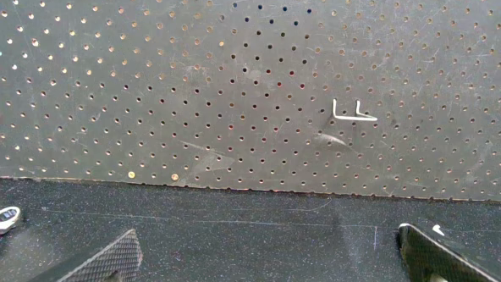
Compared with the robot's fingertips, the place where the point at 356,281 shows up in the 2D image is lower.
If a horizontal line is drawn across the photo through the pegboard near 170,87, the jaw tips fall below it.
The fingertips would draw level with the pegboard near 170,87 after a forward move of 0.220 meters.
